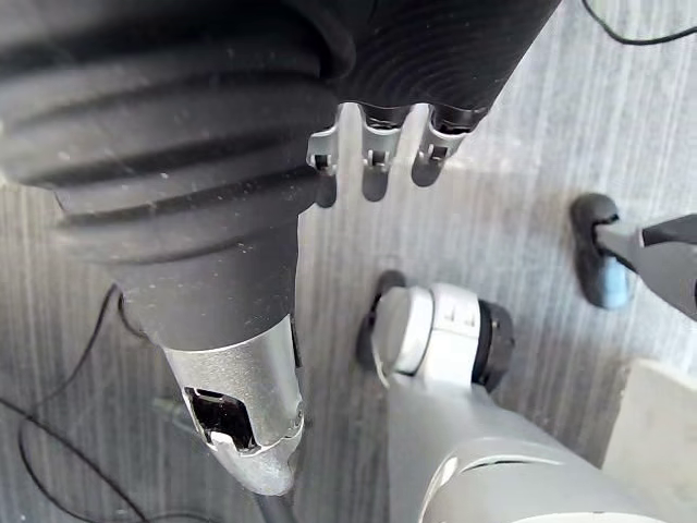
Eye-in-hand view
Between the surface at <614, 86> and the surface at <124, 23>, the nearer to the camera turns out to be the surface at <124, 23>.
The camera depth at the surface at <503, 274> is 595 millimetres.
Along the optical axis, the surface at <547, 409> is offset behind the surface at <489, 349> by 372 millimetres.
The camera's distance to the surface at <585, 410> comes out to 618 millimetres.
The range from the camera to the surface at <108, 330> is 695 millimetres.
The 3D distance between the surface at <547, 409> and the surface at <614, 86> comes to 569 millimetres.
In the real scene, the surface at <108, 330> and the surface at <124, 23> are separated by 814 millimetres, point to point.
